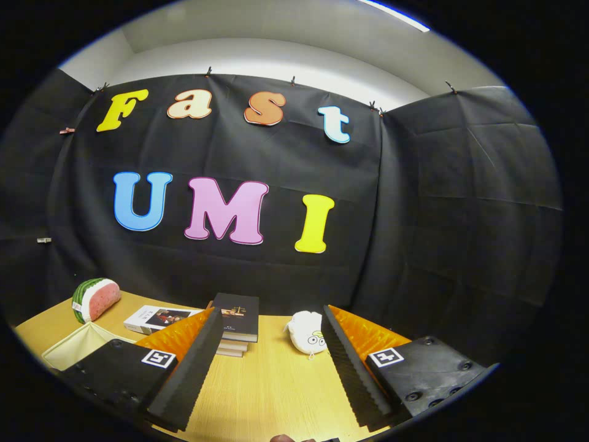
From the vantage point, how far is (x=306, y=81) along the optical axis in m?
0.97

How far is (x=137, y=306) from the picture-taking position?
575 millimetres

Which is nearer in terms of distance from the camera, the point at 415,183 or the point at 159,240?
the point at 159,240

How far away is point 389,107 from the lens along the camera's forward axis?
112.6 centimetres

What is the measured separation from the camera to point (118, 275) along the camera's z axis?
27.57 inches

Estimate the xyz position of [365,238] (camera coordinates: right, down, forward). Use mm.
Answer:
(398, 107, 1066)

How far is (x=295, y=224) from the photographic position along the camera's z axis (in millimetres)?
952

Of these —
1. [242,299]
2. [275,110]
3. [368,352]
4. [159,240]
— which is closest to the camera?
[368,352]

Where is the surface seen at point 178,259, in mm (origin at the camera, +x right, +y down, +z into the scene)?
(-534, 201, 804)

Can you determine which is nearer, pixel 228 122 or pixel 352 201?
pixel 228 122

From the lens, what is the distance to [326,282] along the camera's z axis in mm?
1007

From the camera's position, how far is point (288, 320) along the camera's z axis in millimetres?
727

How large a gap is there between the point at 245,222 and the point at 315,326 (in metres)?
0.58

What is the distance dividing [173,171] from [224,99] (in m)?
0.52

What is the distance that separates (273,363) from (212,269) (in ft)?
1.85

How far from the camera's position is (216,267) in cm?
85.4

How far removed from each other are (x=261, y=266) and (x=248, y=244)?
0.14m
